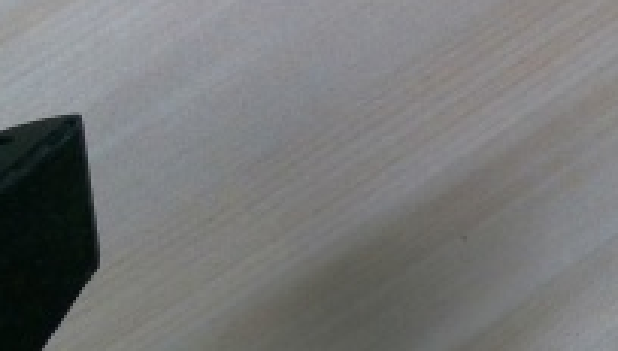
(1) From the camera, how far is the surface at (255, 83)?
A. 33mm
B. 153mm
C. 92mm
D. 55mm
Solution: B
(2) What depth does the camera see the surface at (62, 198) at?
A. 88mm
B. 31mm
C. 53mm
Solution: A
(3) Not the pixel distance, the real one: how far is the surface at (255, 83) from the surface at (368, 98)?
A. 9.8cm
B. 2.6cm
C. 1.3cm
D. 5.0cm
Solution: B
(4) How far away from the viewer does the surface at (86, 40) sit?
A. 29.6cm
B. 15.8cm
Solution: B
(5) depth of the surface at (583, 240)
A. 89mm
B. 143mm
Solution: B
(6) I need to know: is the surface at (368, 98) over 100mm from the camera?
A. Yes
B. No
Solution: A
